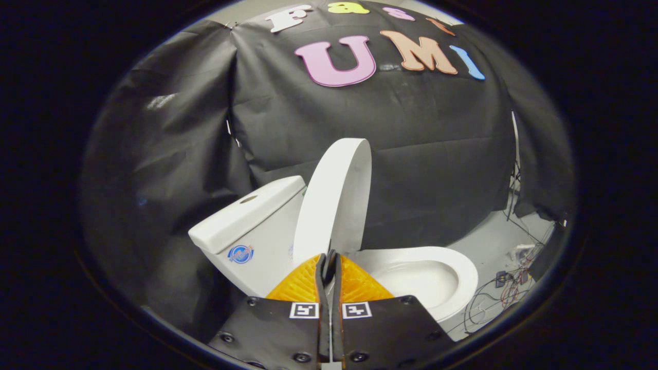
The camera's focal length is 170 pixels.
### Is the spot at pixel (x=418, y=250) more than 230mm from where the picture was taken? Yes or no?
yes

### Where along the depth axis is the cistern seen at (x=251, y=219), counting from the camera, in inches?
approx. 10.7in

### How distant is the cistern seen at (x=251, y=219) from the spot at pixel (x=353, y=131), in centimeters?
approx. 48.8cm

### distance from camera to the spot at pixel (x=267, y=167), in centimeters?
approx. 62.0cm

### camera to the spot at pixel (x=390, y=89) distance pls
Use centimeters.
approx. 49.9cm

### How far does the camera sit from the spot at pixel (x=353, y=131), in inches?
approx. 22.7in

